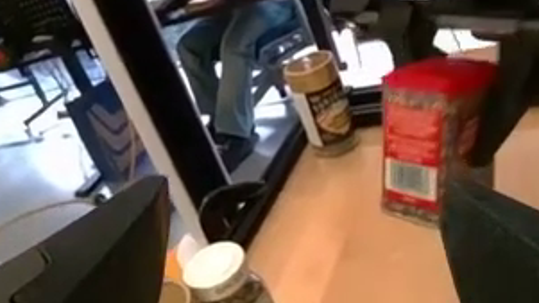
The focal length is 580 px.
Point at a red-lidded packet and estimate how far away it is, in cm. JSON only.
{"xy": [436, 88], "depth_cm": 29.2}
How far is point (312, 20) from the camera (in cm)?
236.8
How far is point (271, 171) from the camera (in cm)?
66.9
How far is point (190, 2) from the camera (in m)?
2.203
